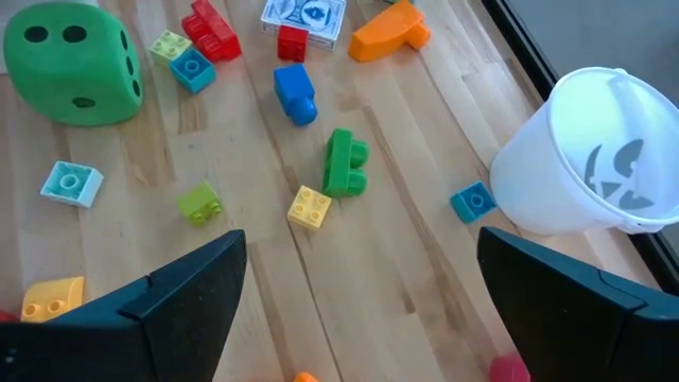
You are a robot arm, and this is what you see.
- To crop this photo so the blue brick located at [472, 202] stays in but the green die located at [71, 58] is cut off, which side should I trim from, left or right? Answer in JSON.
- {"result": "left"}
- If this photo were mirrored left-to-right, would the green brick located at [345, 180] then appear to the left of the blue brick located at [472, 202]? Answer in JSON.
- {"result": "no"}
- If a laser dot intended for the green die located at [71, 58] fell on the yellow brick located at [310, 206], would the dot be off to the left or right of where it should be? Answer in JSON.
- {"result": "right"}
